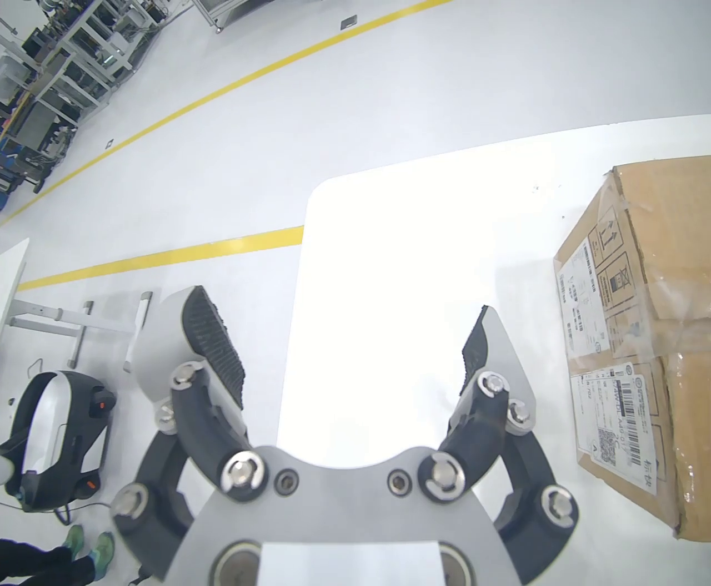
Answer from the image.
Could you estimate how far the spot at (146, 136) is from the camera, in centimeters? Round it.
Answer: About 224 cm
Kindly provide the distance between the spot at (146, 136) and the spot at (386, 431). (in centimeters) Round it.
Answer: About 308 cm
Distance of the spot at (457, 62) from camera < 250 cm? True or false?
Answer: True
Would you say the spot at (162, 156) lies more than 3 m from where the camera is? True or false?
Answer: False
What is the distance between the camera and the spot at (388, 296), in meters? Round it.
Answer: About 0.39 m
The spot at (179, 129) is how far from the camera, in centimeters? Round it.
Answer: About 204 cm
